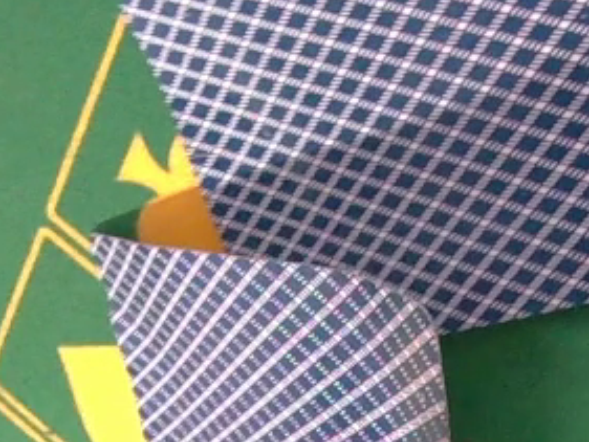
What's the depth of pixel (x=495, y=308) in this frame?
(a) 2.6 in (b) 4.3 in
(b)
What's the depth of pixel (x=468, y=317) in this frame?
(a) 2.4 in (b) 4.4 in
(b)
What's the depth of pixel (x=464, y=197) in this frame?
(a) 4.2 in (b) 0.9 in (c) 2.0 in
(a)
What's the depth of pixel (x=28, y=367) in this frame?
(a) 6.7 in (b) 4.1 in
(a)
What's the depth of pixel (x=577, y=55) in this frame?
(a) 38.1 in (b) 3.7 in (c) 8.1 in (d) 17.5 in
(b)
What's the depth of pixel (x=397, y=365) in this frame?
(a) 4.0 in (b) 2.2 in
(a)
